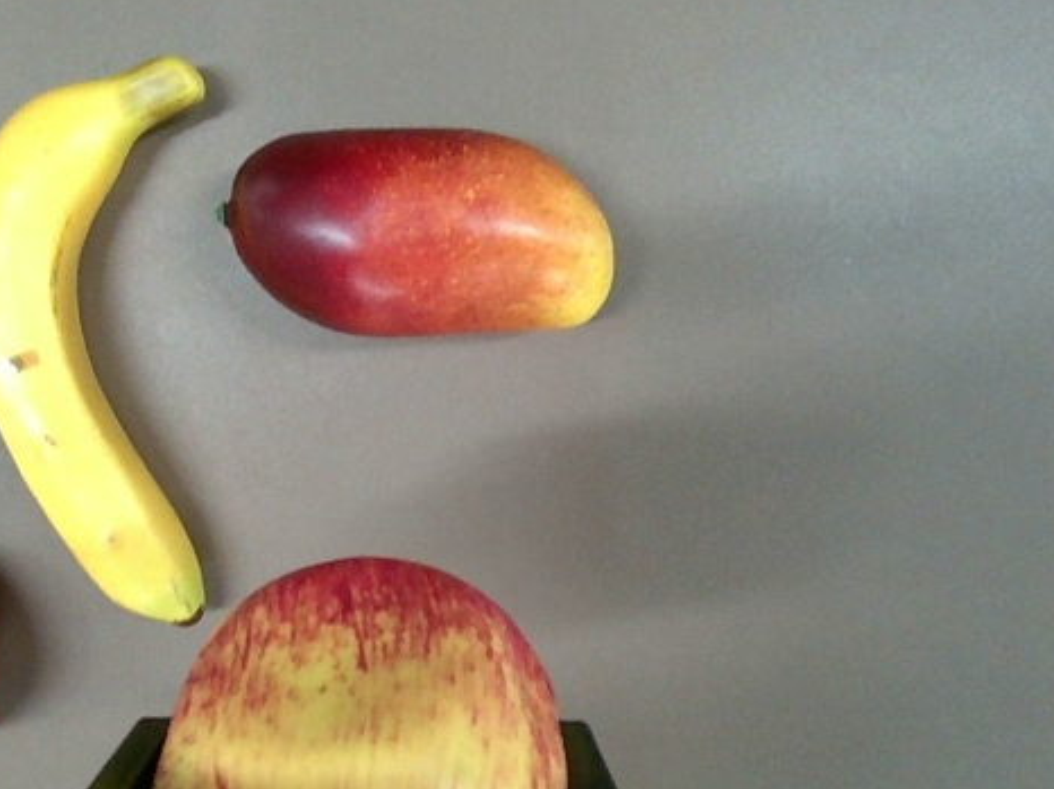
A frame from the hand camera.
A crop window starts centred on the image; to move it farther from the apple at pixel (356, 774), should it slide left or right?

right

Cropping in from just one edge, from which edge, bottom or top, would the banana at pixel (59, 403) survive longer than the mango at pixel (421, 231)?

top

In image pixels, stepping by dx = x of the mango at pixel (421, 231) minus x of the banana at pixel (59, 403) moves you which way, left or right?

right

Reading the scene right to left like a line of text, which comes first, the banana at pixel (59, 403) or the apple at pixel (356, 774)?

the apple

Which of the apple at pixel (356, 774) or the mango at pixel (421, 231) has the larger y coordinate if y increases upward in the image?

the mango

